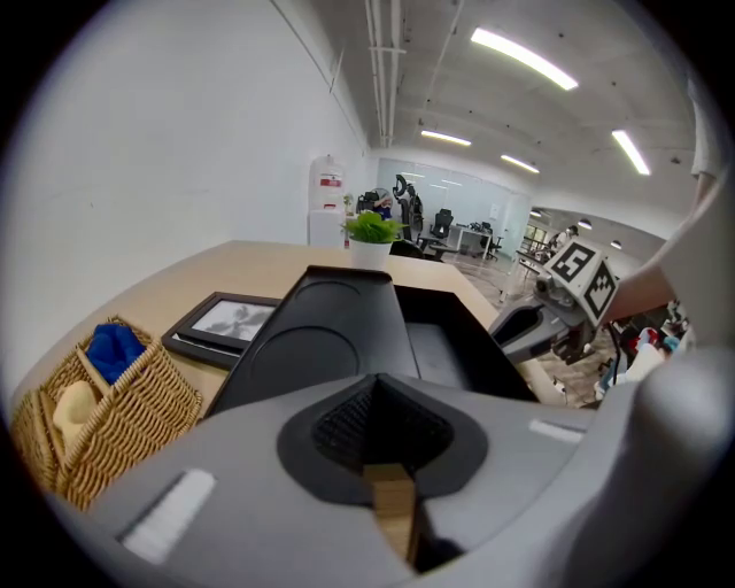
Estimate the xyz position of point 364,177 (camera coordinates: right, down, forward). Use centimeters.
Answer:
(-13.1, -278.4, 371.7)

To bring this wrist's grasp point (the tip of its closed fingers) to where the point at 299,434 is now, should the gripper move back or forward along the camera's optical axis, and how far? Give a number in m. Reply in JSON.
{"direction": "back", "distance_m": 0.064}

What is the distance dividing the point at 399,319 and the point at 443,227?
5.01 metres

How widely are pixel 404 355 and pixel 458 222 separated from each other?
5361mm

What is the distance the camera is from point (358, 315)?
0.604 ft

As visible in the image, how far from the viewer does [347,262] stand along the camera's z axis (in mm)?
539

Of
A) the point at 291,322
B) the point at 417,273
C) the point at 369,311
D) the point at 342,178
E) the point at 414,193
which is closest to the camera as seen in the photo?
the point at 291,322

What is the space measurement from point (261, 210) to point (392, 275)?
0.90m

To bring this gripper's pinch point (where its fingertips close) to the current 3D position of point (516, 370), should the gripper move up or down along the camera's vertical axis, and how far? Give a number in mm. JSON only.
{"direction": "down", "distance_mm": 32}

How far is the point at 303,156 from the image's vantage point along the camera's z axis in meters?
1.14

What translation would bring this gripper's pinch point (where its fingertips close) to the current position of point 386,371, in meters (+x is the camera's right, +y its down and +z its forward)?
(0.004, 0.006, 0.014)

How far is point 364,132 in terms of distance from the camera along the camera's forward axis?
2860 mm

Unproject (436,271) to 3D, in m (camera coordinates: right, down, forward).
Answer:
(0.226, -0.071, 0.560)

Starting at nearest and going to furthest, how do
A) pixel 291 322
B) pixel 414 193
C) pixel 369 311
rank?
pixel 291 322 < pixel 369 311 < pixel 414 193

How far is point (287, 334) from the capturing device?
0.474 ft

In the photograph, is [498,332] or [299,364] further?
[498,332]

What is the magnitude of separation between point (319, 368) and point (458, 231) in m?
5.20

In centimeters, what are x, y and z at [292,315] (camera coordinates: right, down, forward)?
(-8.0, 2.4, 16.9)

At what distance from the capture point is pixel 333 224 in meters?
1.51

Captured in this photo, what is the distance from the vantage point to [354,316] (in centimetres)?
18.2

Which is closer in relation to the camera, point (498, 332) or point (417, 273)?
point (498, 332)

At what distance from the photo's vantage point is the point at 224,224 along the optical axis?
0.62 metres

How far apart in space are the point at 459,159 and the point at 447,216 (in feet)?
5.57

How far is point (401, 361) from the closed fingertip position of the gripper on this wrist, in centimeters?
3.0

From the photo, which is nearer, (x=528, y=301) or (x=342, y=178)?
(x=528, y=301)

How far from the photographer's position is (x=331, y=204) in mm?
1472

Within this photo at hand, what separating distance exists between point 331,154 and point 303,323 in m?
2.21
